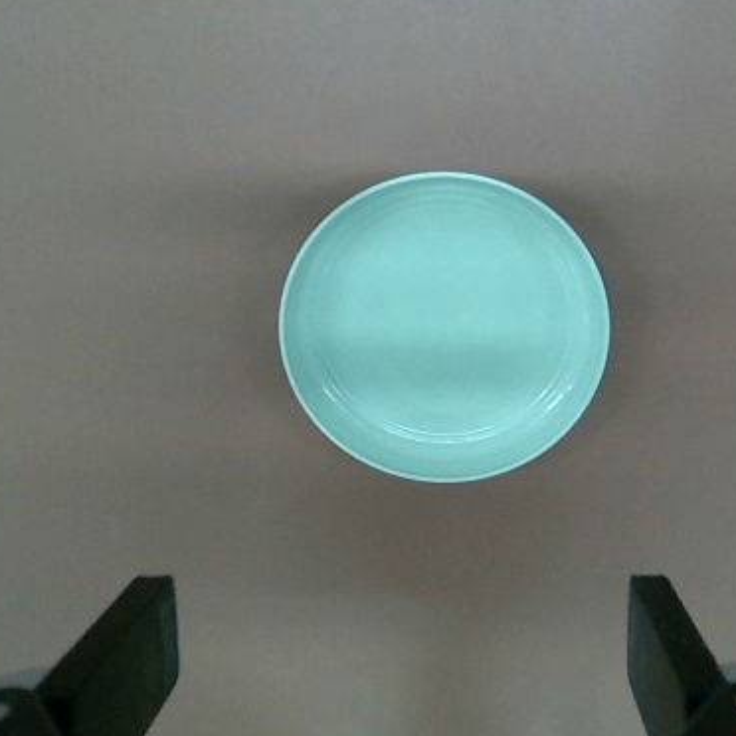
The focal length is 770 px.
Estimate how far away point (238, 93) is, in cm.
44.1
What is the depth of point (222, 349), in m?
0.490
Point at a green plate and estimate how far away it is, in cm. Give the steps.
Position in the image: (444, 311)
Edges: (279, 327), (608, 327)
Span in pixels = 608 - 279 = 329 px
Actual span ≈ 19.7 cm
Depth = focal length * actual span / span in pixels = 770 * 19.7 / 329 = 46.1 cm
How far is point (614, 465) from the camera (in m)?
0.516
